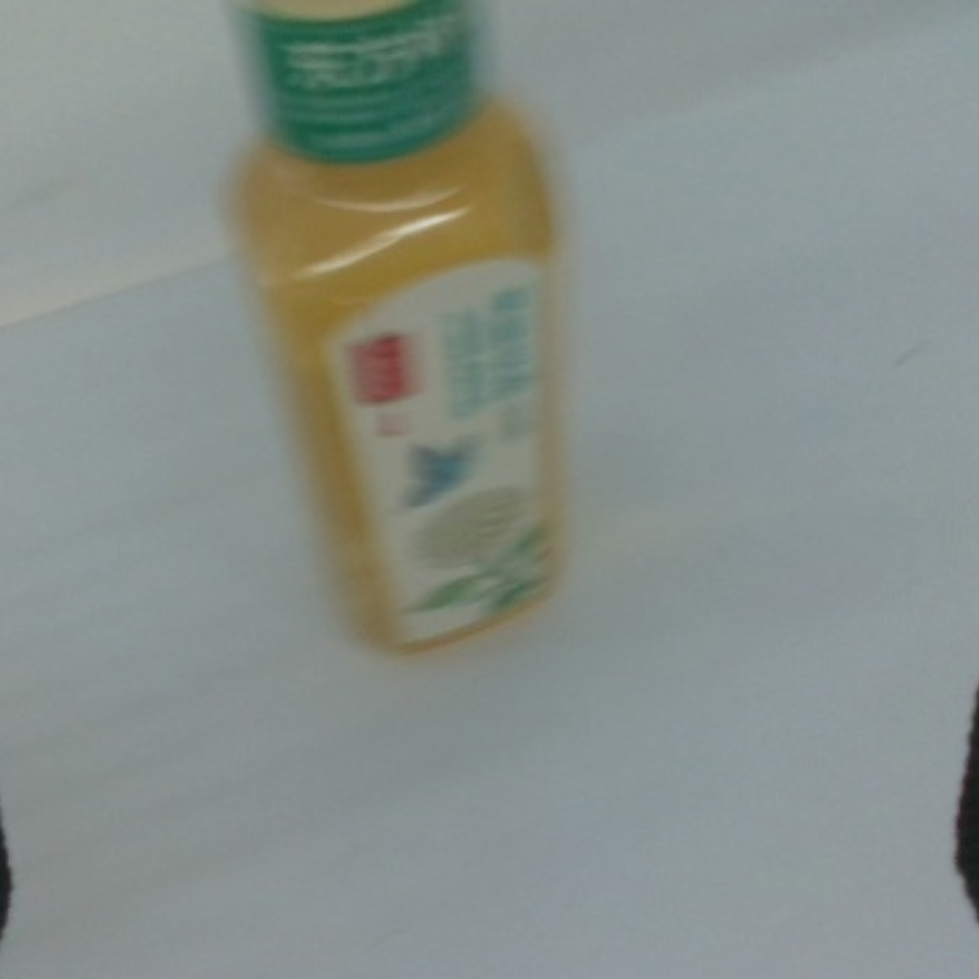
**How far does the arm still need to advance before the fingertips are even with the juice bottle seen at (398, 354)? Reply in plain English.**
The remaining forward travel before the fingers are even with the juice bottle seen at (398, 354) is 0.130 meters.

